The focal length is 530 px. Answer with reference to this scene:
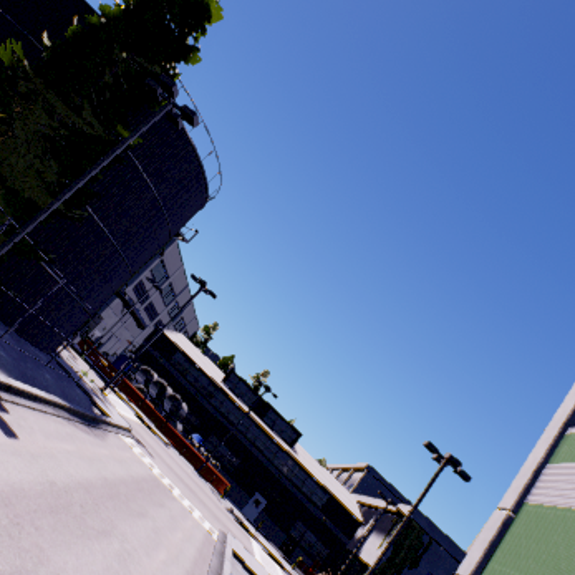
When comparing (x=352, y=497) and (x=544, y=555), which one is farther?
(x=352, y=497)

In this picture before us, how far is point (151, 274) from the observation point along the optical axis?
57860 millimetres

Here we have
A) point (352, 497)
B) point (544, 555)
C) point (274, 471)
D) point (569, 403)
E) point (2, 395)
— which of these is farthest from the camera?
point (352, 497)

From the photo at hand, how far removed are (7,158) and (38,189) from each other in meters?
1.52

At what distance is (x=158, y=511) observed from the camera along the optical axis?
1897 cm

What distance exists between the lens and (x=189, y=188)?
89.7 feet

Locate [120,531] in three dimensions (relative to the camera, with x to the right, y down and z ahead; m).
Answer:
(-3.98, 5.53, 12.71)

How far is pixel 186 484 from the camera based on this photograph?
114ft

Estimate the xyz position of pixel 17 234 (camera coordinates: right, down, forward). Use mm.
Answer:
(-8634, -1694, 15749)

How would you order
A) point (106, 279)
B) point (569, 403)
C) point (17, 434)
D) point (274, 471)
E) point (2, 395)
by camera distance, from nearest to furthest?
point (17, 434) → point (2, 395) → point (569, 403) → point (106, 279) → point (274, 471)

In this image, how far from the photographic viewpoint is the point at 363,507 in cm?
6960

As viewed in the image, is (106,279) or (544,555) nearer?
(544,555)

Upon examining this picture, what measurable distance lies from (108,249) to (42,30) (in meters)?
10.4

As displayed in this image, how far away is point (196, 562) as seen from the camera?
1753 centimetres

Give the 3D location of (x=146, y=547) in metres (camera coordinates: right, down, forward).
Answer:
(-3.58, 6.26, 13.63)

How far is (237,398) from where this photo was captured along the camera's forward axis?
64156mm

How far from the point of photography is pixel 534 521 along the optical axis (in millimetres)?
17531

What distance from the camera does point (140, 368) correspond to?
5593 centimetres

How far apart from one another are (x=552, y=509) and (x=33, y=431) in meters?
14.4

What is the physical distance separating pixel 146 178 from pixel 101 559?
1788 centimetres

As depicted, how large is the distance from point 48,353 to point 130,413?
1721cm

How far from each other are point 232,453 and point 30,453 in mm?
50575

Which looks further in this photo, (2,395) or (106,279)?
(106,279)
